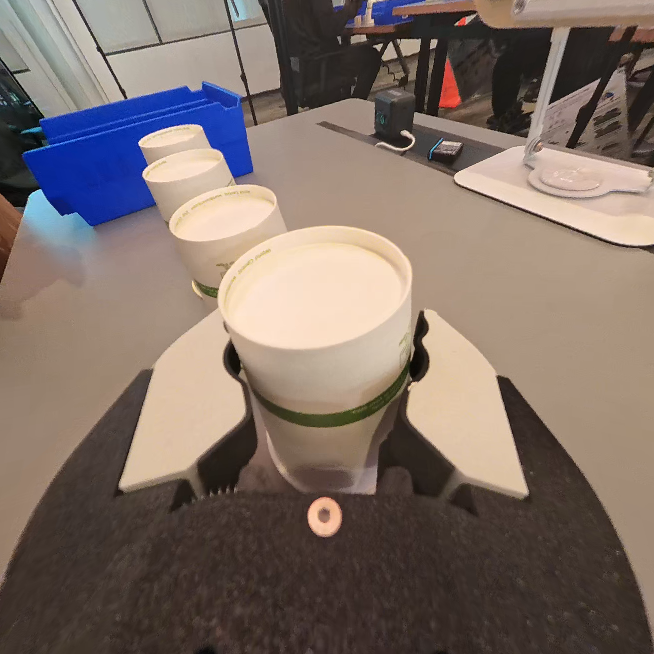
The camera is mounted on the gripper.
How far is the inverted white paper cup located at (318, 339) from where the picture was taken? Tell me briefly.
I'd estimate 7.6 centimeters.
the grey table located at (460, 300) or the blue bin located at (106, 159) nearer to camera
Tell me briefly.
It's the grey table.
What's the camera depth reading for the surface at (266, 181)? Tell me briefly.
Close to 44.6 centimeters.
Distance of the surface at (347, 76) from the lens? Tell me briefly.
About 210.6 centimeters from the camera.
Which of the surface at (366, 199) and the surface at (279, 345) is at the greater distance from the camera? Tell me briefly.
My answer is the surface at (366, 199).
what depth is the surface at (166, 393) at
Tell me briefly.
Depth: 7.8 centimeters.
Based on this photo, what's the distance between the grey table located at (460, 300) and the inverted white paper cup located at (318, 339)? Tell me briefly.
20.5 centimeters or so.
